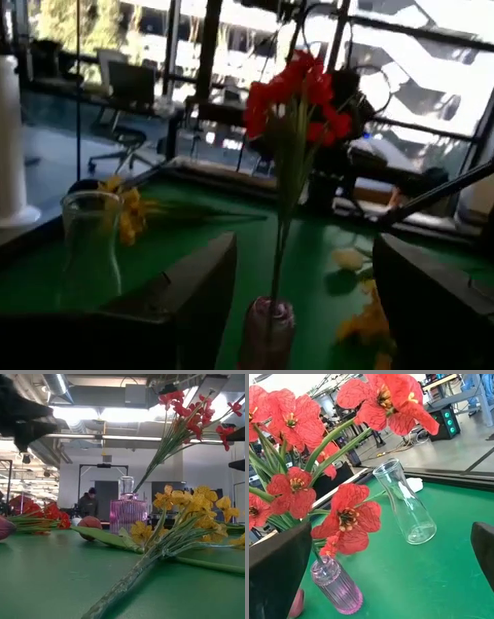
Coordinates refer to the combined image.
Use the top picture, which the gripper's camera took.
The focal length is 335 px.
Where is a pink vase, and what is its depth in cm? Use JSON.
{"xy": [262, 328], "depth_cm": 26.4}
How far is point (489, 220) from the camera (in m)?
0.67
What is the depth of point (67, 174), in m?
2.68
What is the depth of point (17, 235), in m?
0.41
